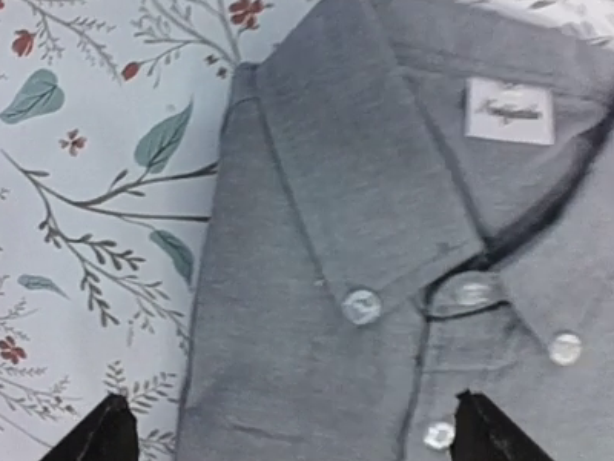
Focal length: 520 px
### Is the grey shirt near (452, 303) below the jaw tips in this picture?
No.

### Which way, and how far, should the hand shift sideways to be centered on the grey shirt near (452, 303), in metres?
The lateral move that lines the hand up with the grey shirt near (452, 303) is 0.055m to the right.

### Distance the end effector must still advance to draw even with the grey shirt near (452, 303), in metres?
The fingertips would draw even with the grey shirt near (452, 303) after a forward move of 0.072m.

